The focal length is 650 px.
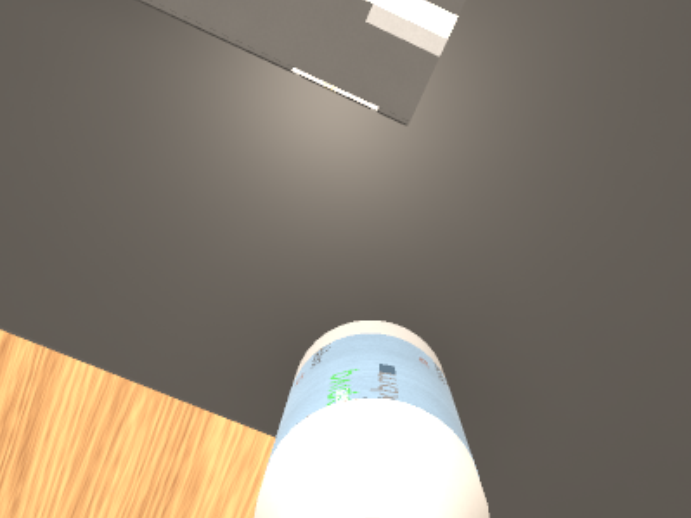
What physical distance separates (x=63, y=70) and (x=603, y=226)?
17.0 cm

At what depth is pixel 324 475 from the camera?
124mm

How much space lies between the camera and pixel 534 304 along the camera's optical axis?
203 millimetres

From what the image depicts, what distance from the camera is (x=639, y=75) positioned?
19.0cm

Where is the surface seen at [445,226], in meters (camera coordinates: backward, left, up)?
(-0.200, -0.031, 0.010)

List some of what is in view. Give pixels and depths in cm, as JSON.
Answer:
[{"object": "bottle", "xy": [371, 477], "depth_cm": 12.1}]

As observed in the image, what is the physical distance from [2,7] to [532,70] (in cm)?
15.7

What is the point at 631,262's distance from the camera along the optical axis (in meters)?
0.200

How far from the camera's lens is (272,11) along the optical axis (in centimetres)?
17.9

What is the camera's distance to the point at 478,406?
0.688ft

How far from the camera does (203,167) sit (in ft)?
0.654

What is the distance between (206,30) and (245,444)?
790 millimetres

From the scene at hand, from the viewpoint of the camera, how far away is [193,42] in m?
0.193

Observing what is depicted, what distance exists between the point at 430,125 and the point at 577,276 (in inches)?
2.59

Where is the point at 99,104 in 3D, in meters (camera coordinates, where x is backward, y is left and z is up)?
(-0.197, 0.074, 0.046)
